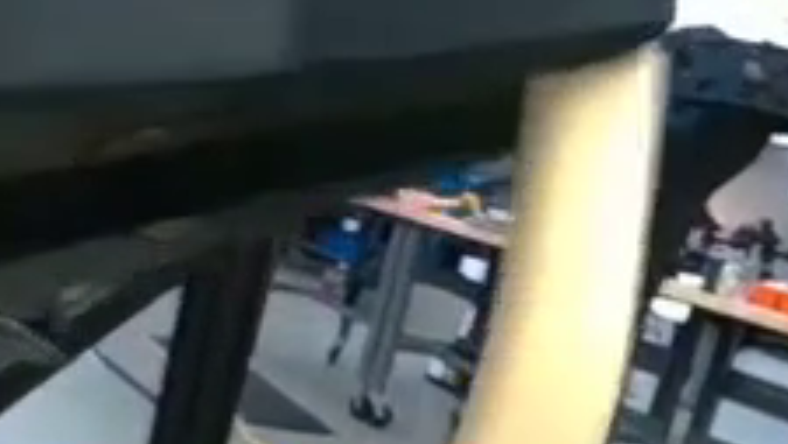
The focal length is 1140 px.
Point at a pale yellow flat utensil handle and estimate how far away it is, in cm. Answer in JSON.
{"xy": [541, 319], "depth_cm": 9.8}
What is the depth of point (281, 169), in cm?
12.2
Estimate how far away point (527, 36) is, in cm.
10.0
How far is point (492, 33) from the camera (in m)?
0.099
